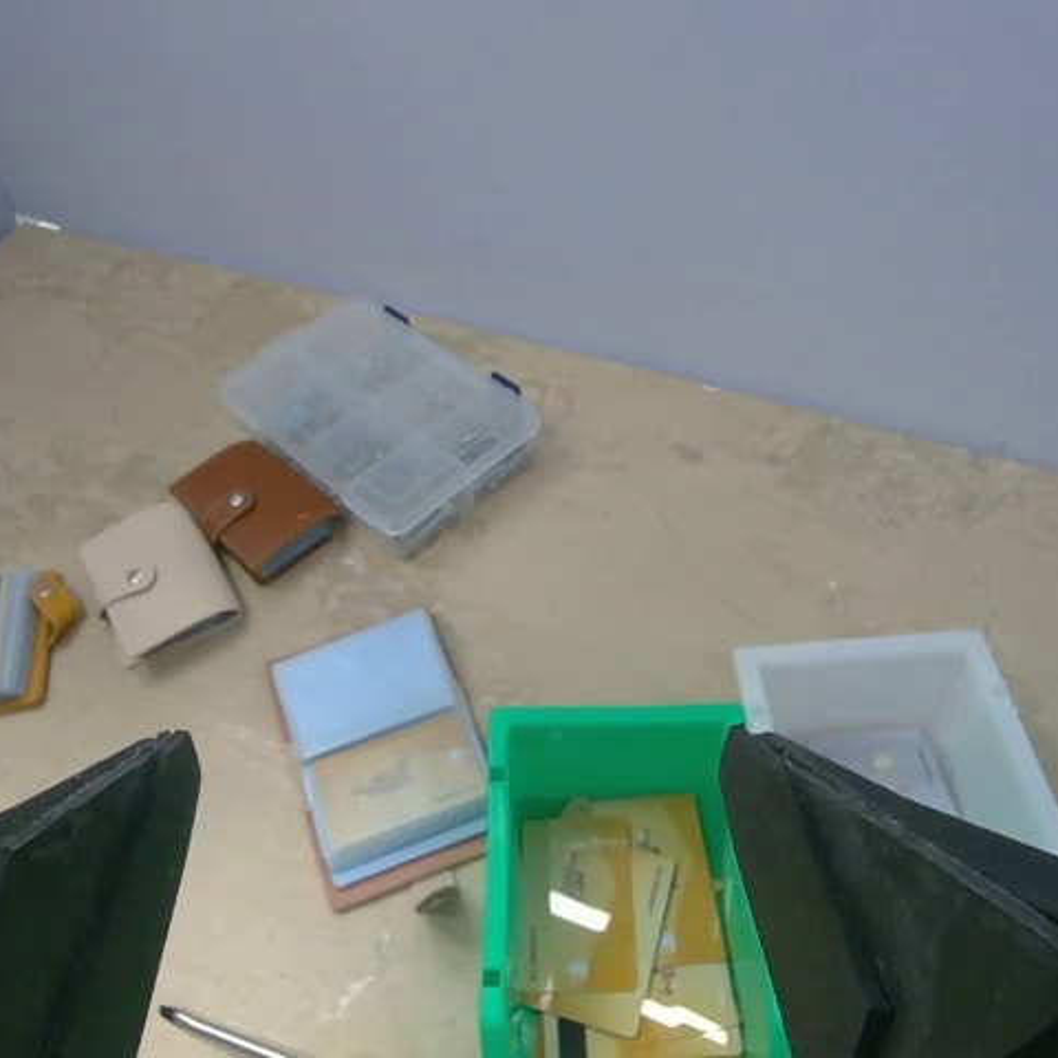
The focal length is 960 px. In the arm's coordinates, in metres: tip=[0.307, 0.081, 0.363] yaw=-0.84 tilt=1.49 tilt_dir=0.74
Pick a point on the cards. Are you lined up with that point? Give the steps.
Cards: at (613, 893)
Where the gripper would land if lowered vertically: below the picture
Error right in the picture ≈ 0.033 m
Error up in the picture ≈ 0.083 m
Picture right, in the arm's axes = (cos(yaw), sin(yaw)) = (cos(-0.84), sin(-0.84)) = (0.667, -0.745)
Picture up, in the arm's axes = (-sin(yaw), cos(yaw)) = (0.745, 0.667)
Move = error right × picture right + error up × picture up = 0.033 × (0.667, -0.745) + 0.083 × (0.745, 0.667) = (0.084, 0.031) m
New position = tip + move = (0.307, 0.081) + (0.084, 0.031) = (0.391, 0.112) m
Length of the move = √(0.084² + 0.031²) = 0.090 m
Lined up (within 0.02 m)? 0.090 ≥ 0.02, so no
